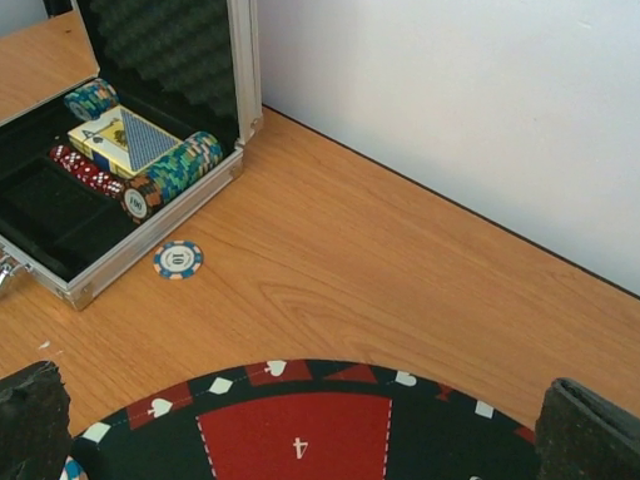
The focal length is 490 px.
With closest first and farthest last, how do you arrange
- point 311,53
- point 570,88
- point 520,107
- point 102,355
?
point 102,355, point 570,88, point 520,107, point 311,53

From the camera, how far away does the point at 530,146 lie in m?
0.43

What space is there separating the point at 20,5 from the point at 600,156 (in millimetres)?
764

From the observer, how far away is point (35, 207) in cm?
42.2

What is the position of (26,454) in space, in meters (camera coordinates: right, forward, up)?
(-0.051, 0.083, -0.037)

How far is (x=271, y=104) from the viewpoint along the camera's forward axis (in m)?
0.59

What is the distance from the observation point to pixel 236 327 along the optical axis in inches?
14.87

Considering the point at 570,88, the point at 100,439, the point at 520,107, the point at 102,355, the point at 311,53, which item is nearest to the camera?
the point at 100,439

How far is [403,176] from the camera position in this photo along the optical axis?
1.771 feet

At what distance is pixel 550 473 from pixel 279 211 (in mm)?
385

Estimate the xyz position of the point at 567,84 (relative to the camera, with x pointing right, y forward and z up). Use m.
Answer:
(0.194, 0.384, 0.121)

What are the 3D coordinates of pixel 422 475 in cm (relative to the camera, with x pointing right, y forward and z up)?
(6.6, 32.2, -15.2)

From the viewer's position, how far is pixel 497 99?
1.392 ft

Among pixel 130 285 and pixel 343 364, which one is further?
pixel 130 285

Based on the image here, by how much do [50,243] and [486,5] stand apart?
395mm

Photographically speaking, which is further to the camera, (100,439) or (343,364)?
(343,364)

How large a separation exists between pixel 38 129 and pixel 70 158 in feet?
0.20

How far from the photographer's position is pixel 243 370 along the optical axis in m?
0.35

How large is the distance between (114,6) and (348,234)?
30.9 cm

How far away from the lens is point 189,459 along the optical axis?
31.0 centimetres

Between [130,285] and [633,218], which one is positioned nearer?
[130,285]

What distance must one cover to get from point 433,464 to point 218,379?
0.511 feet

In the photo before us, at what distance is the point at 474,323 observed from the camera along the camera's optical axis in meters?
0.41
